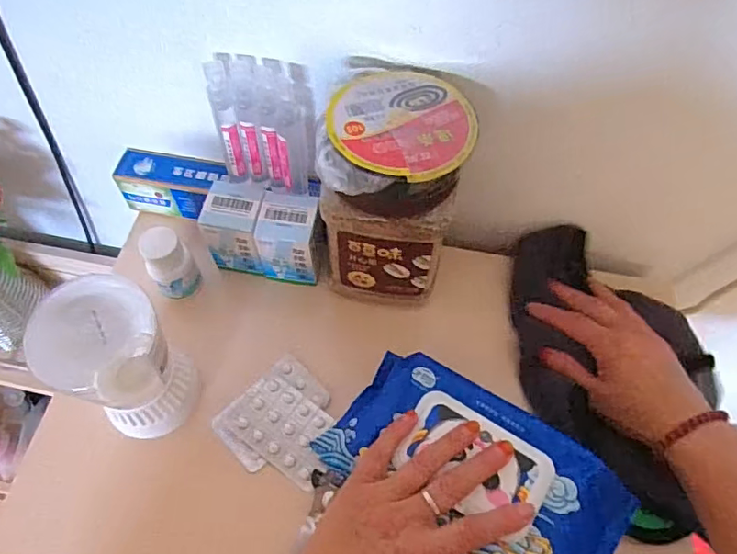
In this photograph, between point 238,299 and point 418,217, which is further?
point 238,299

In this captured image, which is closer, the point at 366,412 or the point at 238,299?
the point at 366,412

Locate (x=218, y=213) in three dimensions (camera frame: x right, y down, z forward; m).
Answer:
(-0.118, -0.050, 0.424)

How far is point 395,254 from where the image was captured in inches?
15.54

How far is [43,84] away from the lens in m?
0.43

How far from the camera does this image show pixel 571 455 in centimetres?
36.3

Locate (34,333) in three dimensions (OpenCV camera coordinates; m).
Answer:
(-0.206, 0.035, 0.323)

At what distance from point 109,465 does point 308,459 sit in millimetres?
162

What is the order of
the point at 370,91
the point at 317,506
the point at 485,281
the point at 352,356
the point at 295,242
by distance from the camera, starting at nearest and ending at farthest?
the point at 370,91, the point at 317,506, the point at 295,242, the point at 485,281, the point at 352,356

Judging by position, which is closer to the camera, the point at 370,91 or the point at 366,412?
the point at 370,91

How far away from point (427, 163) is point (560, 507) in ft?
0.75

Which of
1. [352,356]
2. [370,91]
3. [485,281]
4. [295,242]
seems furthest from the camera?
[352,356]

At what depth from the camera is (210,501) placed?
18.57 inches

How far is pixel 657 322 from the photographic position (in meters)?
0.46

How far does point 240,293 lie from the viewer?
0.50 m

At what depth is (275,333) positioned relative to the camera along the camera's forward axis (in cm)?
51.6

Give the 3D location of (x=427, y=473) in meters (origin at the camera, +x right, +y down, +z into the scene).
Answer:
(0.037, 0.125, 0.344)

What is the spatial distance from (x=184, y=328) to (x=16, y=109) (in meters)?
0.23

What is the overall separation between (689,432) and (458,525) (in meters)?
0.16

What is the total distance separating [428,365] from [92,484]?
0.907 ft

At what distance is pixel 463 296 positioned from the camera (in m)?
0.49

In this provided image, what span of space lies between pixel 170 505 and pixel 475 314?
0.31 metres

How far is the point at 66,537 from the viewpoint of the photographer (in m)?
0.39
